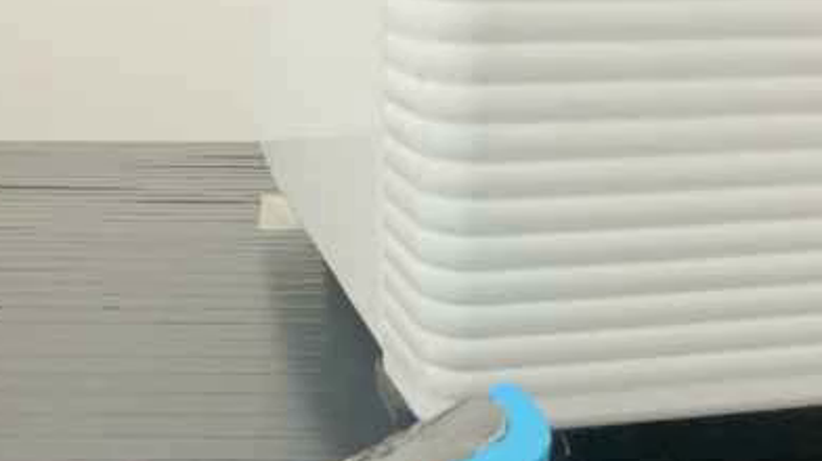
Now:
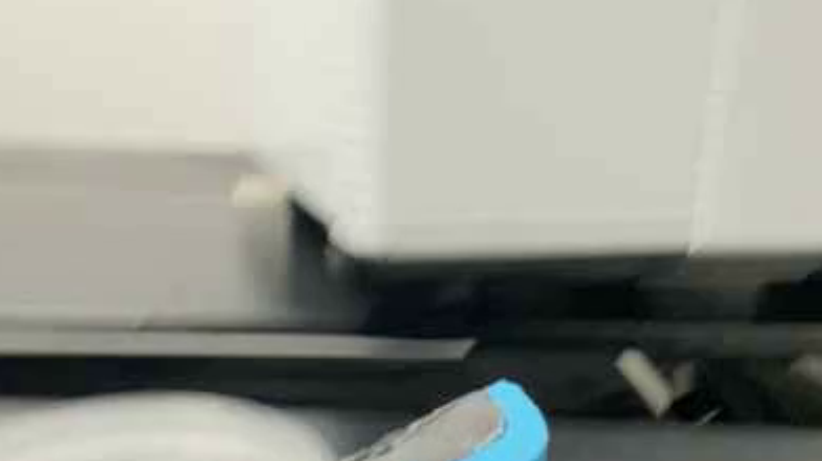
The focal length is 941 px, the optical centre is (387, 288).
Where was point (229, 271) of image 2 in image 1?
[248, 359]
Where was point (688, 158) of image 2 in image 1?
out of view
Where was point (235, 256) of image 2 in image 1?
[257, 330]
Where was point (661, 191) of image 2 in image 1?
out of view
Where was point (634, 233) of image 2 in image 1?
out of view
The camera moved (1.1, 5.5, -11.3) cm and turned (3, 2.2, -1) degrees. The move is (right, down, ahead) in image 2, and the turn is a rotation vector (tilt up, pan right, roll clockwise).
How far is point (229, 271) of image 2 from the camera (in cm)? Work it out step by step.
In image 1: (248, 359)
Lens distortion: small
With the camera's turn undone = (248, 359) rotated by (-3, -2.2, 1) degrees = (208, 407)
Parallax in y = 407 - 271 = 136 px
Pixels from centre = 407 - 288 = 119 px
Depth = (focal length · move down - pixels from centre · move ahead) / parallax = (941 · 5.5 - 119 · (-11.3)) / 136 = (5175.5 - (-1344.7)) / 136 = 6520.2 / 136 = 47.9 cm
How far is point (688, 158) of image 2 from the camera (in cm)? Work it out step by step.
In image 1: out of view, so can't triangulate
Depth ≈ 33.3 cm
